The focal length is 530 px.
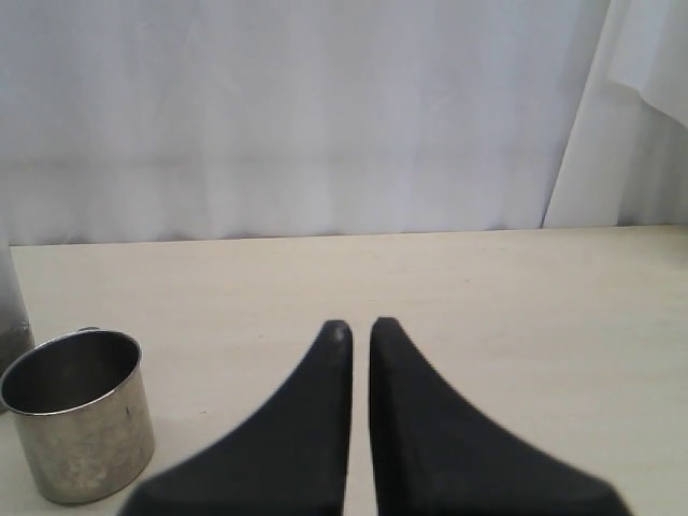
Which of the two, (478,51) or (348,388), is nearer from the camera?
(348,388)

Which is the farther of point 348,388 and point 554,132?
point 554,132

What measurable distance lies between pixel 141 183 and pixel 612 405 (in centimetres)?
56.4

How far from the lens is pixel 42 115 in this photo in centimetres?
62.3

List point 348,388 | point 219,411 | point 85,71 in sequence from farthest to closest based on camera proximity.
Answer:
point 85,71 > point 219,411 > point 348,388

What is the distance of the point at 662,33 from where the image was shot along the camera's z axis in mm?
597

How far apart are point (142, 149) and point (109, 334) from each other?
0.334m

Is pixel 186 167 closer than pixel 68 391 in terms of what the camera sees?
No

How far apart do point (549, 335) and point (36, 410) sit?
0.426 meters

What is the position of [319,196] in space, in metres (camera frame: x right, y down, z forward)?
(-0.030, -0.053, 0.695)

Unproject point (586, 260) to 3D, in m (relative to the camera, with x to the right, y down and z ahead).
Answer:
(0.297, 0.029, 0.650)

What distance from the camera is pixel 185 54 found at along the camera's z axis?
1.972 feet

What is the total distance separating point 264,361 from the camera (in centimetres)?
47.0

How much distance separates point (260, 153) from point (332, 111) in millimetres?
104

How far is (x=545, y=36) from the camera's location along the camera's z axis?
2.030 feet

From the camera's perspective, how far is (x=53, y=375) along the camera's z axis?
371 mm

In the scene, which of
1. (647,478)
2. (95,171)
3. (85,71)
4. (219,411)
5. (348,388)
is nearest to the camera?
(348,388)

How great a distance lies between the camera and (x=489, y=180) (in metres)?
0.701

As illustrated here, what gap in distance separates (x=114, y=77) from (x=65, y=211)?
19.0cm

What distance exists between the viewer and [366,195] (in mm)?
698

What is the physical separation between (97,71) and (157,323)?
11.70 inches

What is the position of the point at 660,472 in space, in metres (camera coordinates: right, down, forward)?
(0.213, 0.158, 0.358)

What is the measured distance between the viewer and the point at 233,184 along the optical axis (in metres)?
0.679
